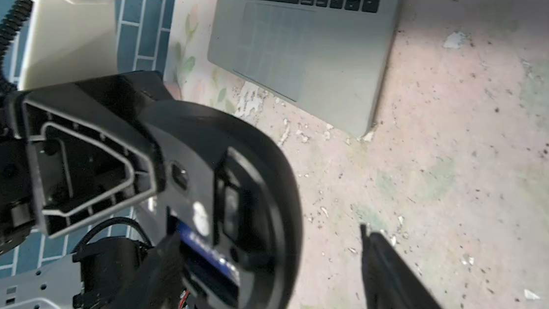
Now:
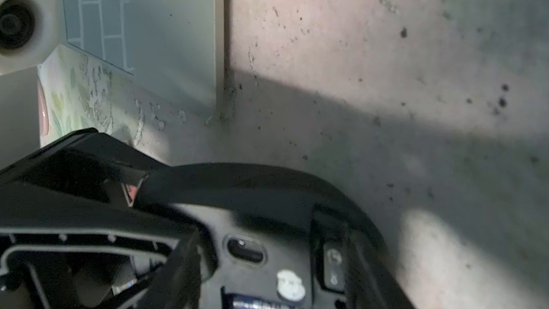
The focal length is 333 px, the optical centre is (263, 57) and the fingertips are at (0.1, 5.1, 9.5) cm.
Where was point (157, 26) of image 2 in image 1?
[327, 75]
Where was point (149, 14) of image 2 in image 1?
[322, 67]
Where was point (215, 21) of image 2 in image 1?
[376, 81]
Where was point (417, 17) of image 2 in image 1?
[505, 103]
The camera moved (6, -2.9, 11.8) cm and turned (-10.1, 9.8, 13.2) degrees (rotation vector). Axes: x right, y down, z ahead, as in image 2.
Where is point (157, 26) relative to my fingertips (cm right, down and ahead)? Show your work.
Match in image 1: (327, 75)
Lens distortion: small
With the camera's turn undone = (327, 75) rotated by (10.1, -9.8, -13.2) degrees = (266, 8)
Shift in x = 266 − 157 = 109 px
Pixels from centre = 266 − 263 = 3 px
Depth = (focal length × move right − pixels from centre × move ahead) ÷ shift = (333 × 6 − 3 × 11.8) ÷ 109 = (1998 − 35.4) ÷ 109 = 1962.6 ÷ 109 = 18.0 cm
Right of the camera = (x − centre x) × depth ÷ focal length = (157 − 263) × 18.0 ÷ 333 = -5.7 cm
Down from the camera = (y − centre y) × depth ÷ focal length = (26 − 57) × 18.0 ÷ 333 = -1.7 cm
Offset = (right, down, depth) − fingertips = (-5.7, -1.7, 18.0) − (0.1, 5.1, 9.5) = (-5.8, -6.8, 8.5) cm
If I closed now, would that point be between the fingertips? no
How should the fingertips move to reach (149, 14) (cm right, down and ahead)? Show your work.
Match in image 1: (322, 67)
Lens distortion: small
With the camera's turn undone = (322, 67) rotated by (10.1, -9.8, -13.2) degrees = (259, 1)
Shift in x = 259 − 149 = 110 px
Pixels from centre = 259 − 263 = -4 px
Depth = (focal length × move right − pixels from centre × move ahead) ÷ shift = (333 × 6 − (-4) × 11.8) ÷ 110 = (1998 − (-47.2)) ÷ 110 = 2045.2 ÷ 110 = 18.6 cm
Right of the camera ≈ -6.4 cm
Down from the camera ≈ -2.2 cm
Offset = (right, down, depth) − fingertips = (-6.4, -2.2, 18.6) − (0.1, 5.1, 9.5) = (-6.5, -7.3, 9.1) cm
If I closed now, would that point be between the fingertips? no
